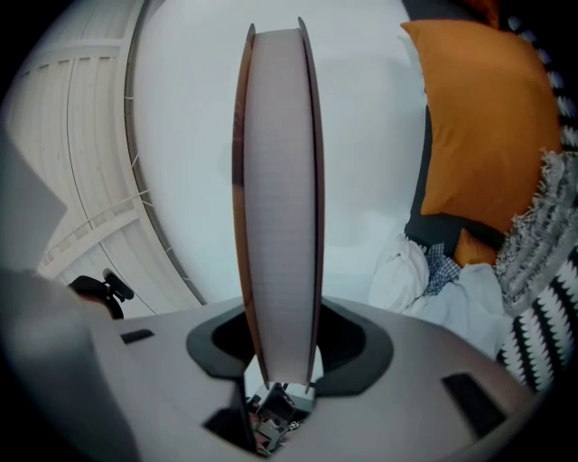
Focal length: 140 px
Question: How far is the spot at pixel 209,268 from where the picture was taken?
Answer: 104.7 centimetres

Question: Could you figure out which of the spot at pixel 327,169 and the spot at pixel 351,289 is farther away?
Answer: The spot at pixel 351,289

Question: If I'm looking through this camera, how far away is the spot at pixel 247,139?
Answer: 6.2 centimetres

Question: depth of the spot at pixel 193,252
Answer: 102.7 centimetres

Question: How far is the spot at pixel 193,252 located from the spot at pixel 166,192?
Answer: 53.4 centimetres

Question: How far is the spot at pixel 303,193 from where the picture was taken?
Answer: 6.8 centimetres

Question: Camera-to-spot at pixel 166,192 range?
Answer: 78.6 centimetres

